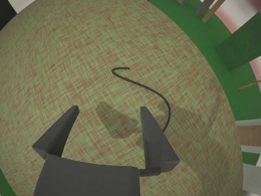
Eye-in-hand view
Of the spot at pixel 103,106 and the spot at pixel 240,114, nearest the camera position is the spot at pixel 103,106.
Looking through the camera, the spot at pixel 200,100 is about 24 centimetres away.
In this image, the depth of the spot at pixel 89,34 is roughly 24 centimetres.
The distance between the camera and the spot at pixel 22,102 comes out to 18 centimetres.
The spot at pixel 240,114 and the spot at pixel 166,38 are 251 centimetres apart.
